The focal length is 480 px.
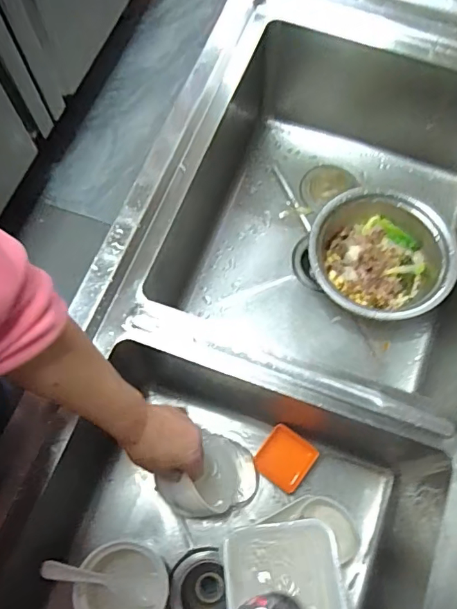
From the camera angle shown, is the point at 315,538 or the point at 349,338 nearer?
the point at 315,538

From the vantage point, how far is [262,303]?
81.7 centimetres

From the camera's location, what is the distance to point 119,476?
2.271 feet

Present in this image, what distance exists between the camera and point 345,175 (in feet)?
2.916

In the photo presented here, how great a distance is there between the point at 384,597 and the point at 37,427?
50.8 centimetres

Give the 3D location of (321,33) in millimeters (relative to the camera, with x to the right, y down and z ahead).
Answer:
(143, -411, 782)

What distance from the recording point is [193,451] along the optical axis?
51.5 centimetres

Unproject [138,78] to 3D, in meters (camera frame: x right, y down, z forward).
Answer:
(-0.303, -0.756, 1.736)

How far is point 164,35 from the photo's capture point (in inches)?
73.00

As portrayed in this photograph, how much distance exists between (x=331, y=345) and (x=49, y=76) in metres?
1.149

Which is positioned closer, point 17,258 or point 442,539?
point 17,258

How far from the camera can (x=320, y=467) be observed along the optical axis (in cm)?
69.0

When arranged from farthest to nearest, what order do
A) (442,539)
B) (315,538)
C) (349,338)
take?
(349,338) → (315,538) → (442,539)

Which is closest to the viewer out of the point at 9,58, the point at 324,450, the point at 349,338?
the point at 324,450

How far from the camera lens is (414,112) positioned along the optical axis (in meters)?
0.851

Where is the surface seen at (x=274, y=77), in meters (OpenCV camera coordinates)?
(0.081, -0.387, 0.874)

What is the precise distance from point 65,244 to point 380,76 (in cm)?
107.0

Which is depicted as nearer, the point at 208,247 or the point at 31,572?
the point at 31,572

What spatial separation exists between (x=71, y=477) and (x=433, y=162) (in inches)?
31.91

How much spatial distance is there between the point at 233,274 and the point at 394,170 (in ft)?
1.184

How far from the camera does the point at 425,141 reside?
0.885 metres

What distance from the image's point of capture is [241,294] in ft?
2.685

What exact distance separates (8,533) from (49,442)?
0.099 metres
